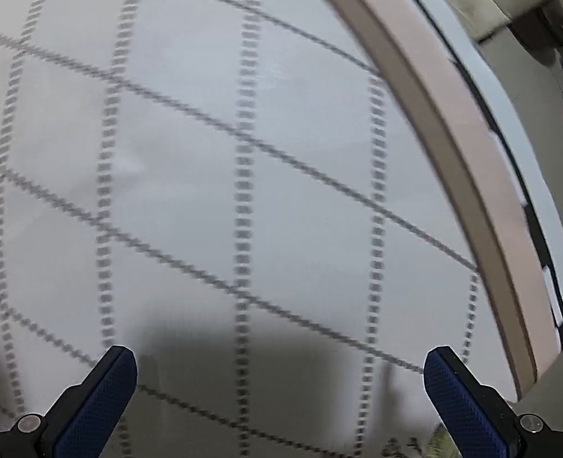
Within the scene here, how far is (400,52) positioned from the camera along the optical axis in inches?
5.39

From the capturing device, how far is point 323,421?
0.13 metres

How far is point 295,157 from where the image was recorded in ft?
0.43

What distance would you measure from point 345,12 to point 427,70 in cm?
4.6

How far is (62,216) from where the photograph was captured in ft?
0.38

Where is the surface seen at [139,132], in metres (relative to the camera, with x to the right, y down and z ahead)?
(-0.054, -0.038, 0.121)

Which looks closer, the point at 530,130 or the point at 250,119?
the point at 250,119

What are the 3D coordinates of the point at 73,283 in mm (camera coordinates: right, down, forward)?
(-82, 20, 117)

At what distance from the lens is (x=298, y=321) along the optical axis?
13.1 cm

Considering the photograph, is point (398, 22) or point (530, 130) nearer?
point (398, 22)

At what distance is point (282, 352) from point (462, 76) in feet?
0.51

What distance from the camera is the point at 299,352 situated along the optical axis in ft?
0.43

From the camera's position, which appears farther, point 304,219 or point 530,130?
point 530,130

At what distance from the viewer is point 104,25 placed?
0.384ft

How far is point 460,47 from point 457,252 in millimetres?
105

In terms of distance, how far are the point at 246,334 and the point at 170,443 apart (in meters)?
0.06

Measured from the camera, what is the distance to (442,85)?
139mm

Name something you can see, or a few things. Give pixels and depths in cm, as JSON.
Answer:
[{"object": "tablecloth", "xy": [171, 149], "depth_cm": 12.3}]
